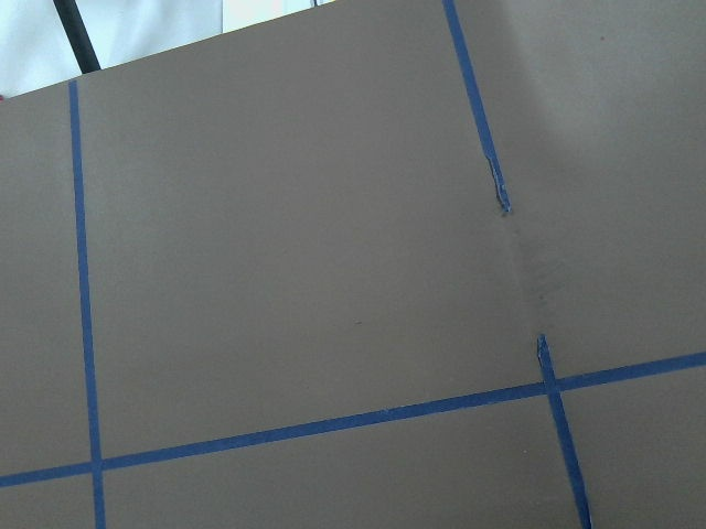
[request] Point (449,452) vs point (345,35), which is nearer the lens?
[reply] point (449,452)
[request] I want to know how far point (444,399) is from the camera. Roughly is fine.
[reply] approximately 421mm
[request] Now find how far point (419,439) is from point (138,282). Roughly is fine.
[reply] approximately 297mm
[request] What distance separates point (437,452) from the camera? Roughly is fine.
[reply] approximately 414mm
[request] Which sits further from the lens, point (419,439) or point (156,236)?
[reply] point (156,236)
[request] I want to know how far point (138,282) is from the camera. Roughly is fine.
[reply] approximately 491mm
